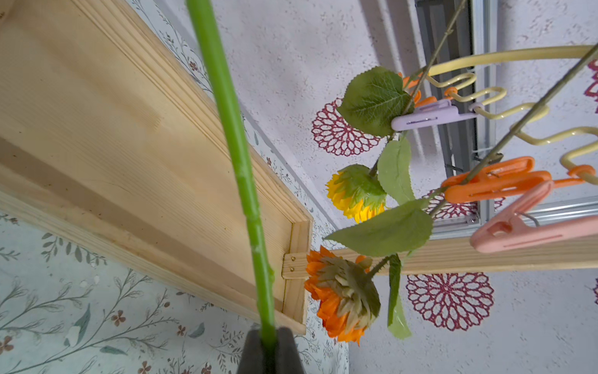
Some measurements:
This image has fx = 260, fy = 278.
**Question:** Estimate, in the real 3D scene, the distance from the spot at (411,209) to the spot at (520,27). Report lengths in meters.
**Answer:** roughly 0.408 meters

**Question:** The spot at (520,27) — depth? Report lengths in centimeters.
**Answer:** 43.5 centimeters.

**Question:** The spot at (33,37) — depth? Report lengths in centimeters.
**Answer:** Close to 23.2 centimeters.

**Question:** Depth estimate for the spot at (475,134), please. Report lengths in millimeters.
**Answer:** Depth: 561 millimeters.

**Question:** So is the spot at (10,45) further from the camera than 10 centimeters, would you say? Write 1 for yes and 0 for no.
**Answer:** 1

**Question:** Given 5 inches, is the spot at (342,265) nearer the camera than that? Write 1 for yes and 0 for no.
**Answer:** 0

